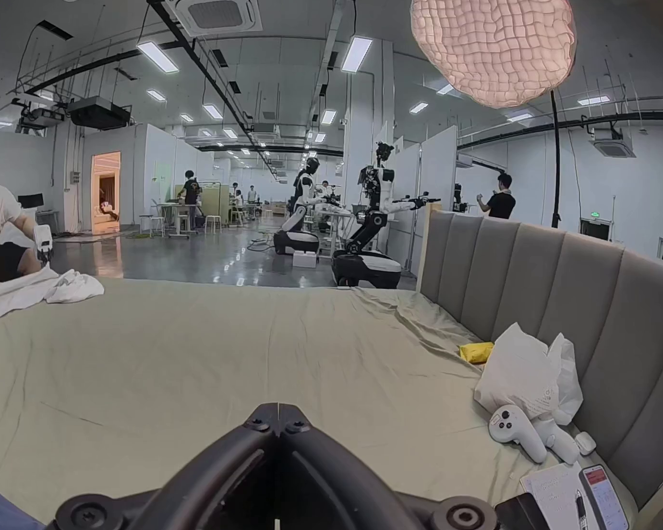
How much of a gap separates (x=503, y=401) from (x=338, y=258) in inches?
92.90

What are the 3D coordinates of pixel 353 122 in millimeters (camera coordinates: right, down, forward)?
(580, -3171, 5623)

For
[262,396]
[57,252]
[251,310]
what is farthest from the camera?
[57,252]

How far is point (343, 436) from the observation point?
14.13 inches

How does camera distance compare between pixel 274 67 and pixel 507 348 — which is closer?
pixel 507 348

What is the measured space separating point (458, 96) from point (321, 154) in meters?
4.14

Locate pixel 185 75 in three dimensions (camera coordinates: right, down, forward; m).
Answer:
(-3.286, -4.792, 4.977)

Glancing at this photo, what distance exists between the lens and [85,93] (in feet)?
12.80

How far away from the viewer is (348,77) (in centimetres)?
544.5

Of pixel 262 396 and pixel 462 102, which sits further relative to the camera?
pixel 462 102

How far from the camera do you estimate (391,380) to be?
0.52 meters

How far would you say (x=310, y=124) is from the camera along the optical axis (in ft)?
21.59

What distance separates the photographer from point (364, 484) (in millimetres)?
54

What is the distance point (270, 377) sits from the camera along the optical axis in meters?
0.48

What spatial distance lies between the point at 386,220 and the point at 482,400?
8.066 feet

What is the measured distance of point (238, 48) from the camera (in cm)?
487.1

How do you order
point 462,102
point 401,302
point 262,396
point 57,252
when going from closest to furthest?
1. point 262,396
2. point 401,302
3. point 57,252
4. point 462,102

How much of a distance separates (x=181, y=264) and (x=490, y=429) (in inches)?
142.94

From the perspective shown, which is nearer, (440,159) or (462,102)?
(440,159)

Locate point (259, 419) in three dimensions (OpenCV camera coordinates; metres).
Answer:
(-0.024, 0.054, 0.083)

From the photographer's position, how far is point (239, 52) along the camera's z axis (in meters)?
4.99

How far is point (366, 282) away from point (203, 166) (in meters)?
5.74

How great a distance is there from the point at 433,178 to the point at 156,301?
2985mm
